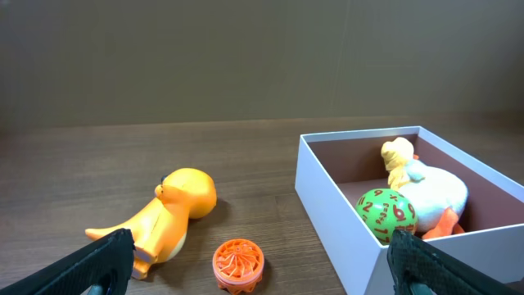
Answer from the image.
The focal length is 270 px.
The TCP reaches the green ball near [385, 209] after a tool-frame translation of 13 cm right, 11 cm down and 15 cm forward.
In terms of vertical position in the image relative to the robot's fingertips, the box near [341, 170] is further up.
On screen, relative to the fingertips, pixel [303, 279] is lower.
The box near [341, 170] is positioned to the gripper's right.
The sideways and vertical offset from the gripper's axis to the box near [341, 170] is 12 cm right and 14 cm down.
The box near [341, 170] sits 41 cm from the camera.
